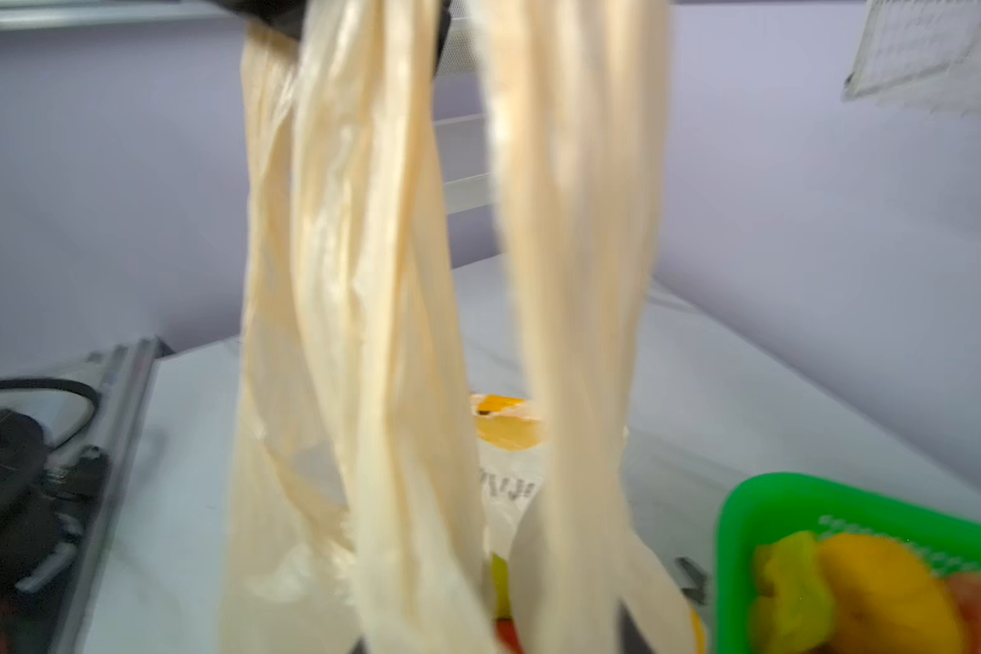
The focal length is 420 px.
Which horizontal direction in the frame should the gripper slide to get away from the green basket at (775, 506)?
left
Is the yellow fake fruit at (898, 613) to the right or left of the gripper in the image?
right
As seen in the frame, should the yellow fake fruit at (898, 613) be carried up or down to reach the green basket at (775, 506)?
up
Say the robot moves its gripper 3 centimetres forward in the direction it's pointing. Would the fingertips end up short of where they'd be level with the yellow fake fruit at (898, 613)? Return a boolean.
true
